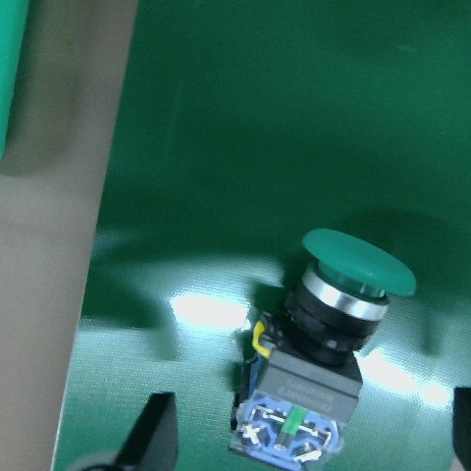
In the end effector frame, the vertical misalignment between the approach axis and the green-capped button at (352, 264) is 52 millimeters up.
In the photo, the green-capped button at (352, 264) is found to the right of the gripper.
